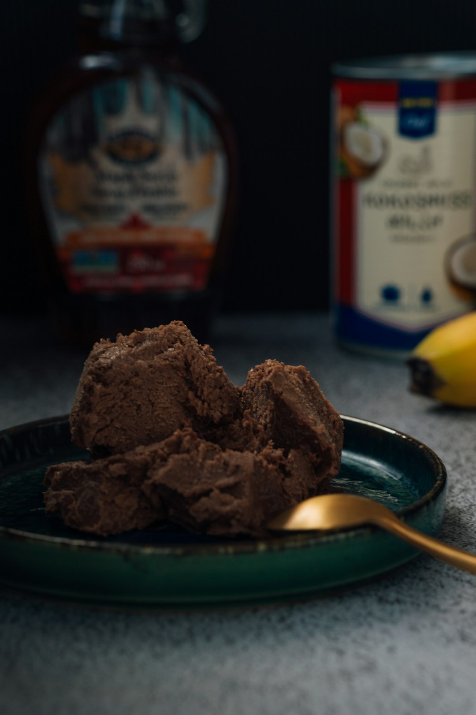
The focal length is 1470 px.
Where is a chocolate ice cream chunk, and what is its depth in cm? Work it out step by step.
Position in the image: (150, 391)
Edges: (71, 410), (224, 372)
Span in pixels = √((224 − 71)² + (410 − 372)²) = 158 px
True span ≈ 5.0 cm
Distance from the camera = focal length × true span ÷ span in pixels = 1470 × 5.0 ÷ 158 = 46.5 cm
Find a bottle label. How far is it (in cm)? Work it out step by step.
Position in the image: (133, 187)
Edges: (131, 79), (137, 292)
Span in pixels = √((137 − 131)² + (292 − 79)²) = 213 px
True span ≈ 9.4 cm
Distance from the camera = focal length × true span ÷ span in pixels = 1470 × 9.4 ÷ 213 = 64.9 cm
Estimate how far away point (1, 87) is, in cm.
71.1
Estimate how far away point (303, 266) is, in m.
0.747
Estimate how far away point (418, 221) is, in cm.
63.4
